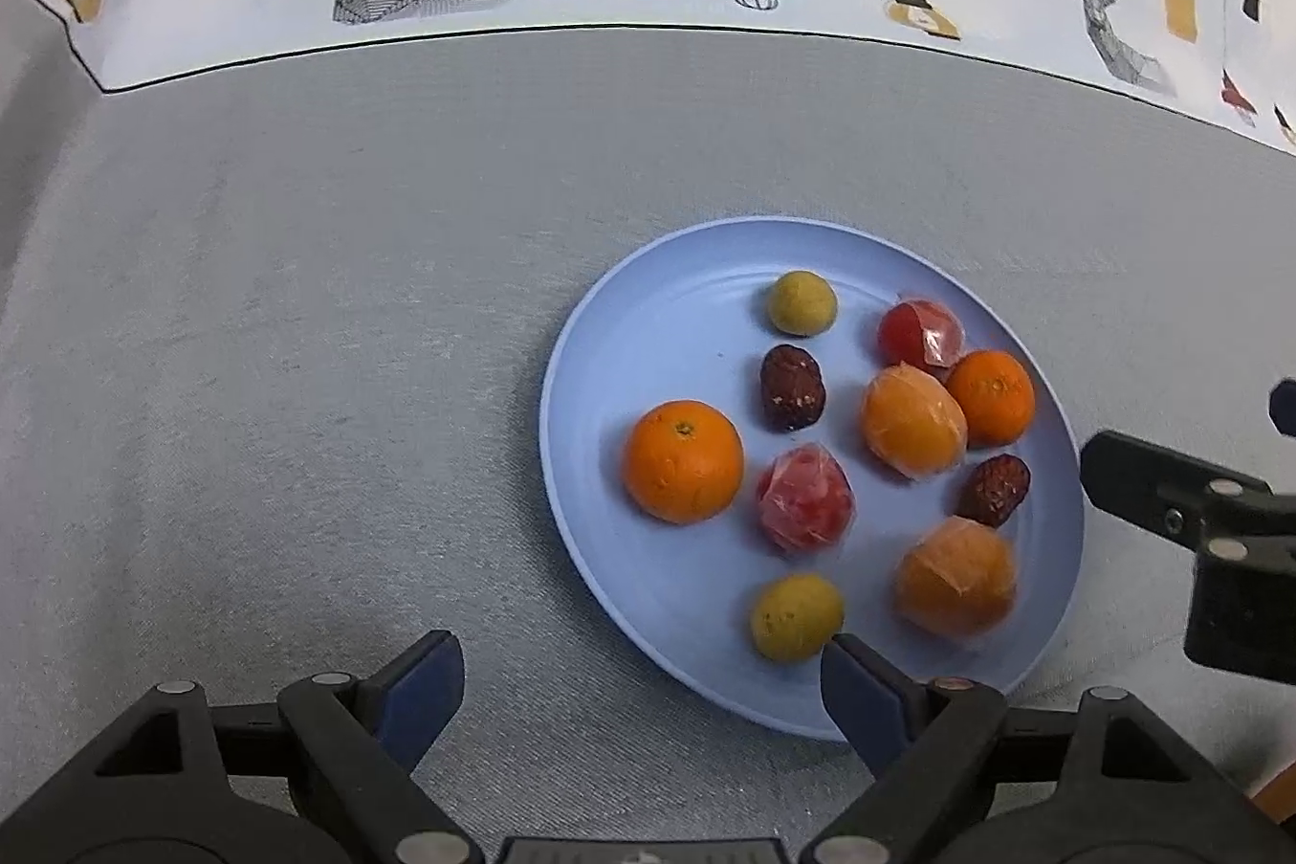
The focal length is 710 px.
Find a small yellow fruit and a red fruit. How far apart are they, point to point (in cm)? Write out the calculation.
Small yellow fruit: pixel (798, 611), depth ≈ 20.2 cm
Red fruit: pixel (802, 491), depth ≈ 21.0 cm
Gap in the image plane ≈ 3.5 cm
Depth gap = 21.0 − 20.2 = 0.8 cm
Total distance = √(gap in the image plane² + depth gap²) = √(3.5² + 0.8²) = 3.6 cm
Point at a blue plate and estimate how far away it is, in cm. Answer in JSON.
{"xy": [675, 322], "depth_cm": 26.2}
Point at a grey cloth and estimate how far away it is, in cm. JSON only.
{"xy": [239, 326], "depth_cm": 24.6}
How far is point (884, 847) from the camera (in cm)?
6.0
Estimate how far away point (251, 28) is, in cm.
33.1
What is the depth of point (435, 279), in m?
0.268
